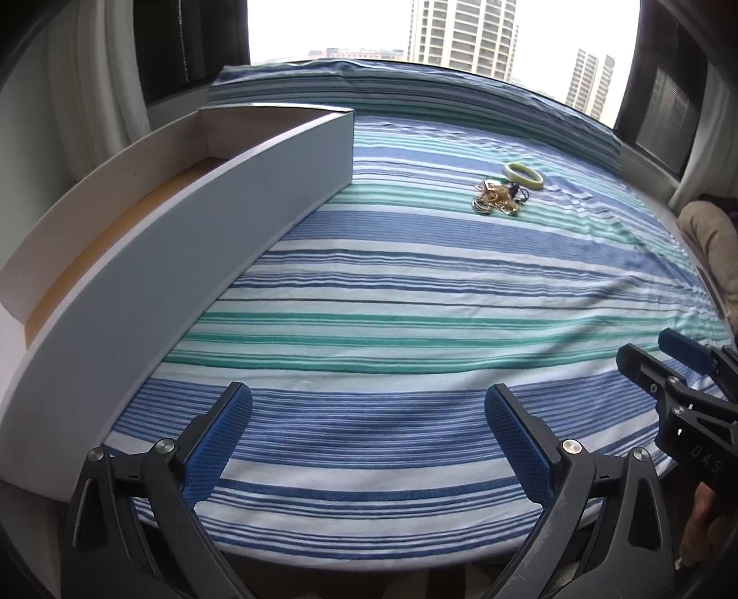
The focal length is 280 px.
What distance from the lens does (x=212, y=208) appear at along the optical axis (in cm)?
16.5

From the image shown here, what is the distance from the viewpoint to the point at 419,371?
18.0 cm

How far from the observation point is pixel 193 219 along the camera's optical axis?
0.507ft

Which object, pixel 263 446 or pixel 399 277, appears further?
pixel 399 277

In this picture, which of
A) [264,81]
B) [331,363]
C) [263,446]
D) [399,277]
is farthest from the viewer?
[264,81]

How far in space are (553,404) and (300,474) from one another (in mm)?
176

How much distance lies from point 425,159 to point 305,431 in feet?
1.277

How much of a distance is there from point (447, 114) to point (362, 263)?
514 millimetres

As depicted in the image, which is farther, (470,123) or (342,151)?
(470,123)

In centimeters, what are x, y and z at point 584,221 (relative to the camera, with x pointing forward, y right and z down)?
(31.8, 32.4, -12.3)

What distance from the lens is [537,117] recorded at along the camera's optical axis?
0.485 metres

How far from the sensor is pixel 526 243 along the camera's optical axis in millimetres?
270

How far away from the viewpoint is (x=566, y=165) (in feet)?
1.510

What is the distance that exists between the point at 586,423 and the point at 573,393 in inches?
1.07

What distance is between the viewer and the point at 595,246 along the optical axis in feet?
0.930

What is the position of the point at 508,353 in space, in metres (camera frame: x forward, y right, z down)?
(0.189, 0.105, 0.036)

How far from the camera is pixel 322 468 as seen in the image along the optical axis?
139 millimetres
